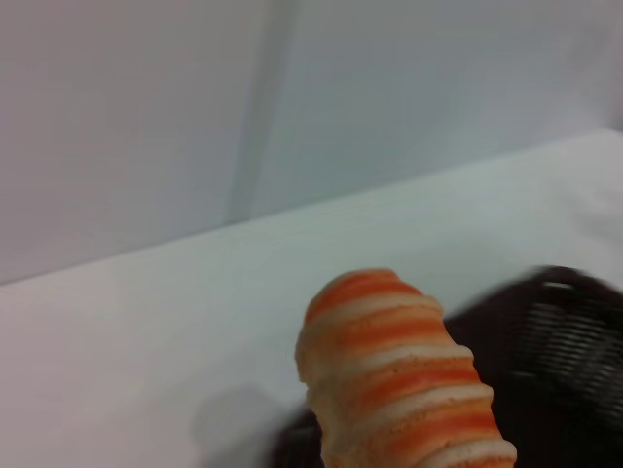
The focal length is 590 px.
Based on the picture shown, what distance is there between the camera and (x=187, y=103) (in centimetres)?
45.6

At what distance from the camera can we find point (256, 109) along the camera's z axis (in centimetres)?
49.9

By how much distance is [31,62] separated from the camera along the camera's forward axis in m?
0.37

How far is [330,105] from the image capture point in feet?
1.80

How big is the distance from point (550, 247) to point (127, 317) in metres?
0.46

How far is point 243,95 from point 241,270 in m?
0.16

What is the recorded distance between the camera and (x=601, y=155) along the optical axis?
84.4cm

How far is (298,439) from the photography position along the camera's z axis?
0.40 m

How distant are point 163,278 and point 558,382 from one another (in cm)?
36.4

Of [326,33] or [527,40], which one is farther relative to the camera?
[527,40]

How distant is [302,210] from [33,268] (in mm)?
263

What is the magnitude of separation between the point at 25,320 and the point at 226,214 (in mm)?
197

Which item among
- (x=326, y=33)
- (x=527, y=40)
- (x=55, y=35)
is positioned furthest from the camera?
(x=527, y=40)

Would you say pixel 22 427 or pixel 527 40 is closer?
pixel 22 427

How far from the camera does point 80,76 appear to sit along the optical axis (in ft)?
1.29

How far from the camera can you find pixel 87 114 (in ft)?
1.36

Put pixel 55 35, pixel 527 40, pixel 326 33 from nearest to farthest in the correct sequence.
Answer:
pixel 55 35, pixel 326 33, pixel 527 40

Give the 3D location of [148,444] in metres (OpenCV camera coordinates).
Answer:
(-0.107, 0.142, 0.408)

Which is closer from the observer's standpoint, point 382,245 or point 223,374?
point 223,374

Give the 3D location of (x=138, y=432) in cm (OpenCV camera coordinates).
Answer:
(-11.5, 13.5, 41.3)

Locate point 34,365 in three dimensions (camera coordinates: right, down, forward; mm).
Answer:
(-198, 94, 438)

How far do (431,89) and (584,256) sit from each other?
10.03 inches

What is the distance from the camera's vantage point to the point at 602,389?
1.690ft
